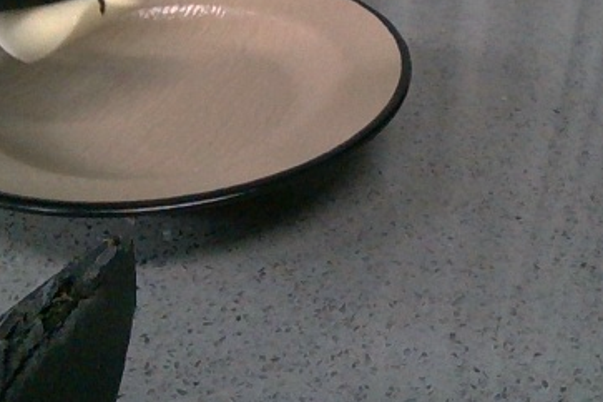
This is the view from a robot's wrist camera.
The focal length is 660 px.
if the plate @ (188, 108) stays where it is, does the gripper have to go left to line up with it?
1. Yes 2. No
Answer: 1
Spatially speaking, is the bun on the right-hand side of the gripper?
1. No 2. Yes
Answer: 1
The plate @ (188, 108) remains still. In the picture, must the bun travel down or up to get to it?
1. up 2. down
Answer: 2
Would a 40 cm advance along the gripper axis leave the fingertips short of the level of the bun?
1. Yes 2. No
Answer: 2
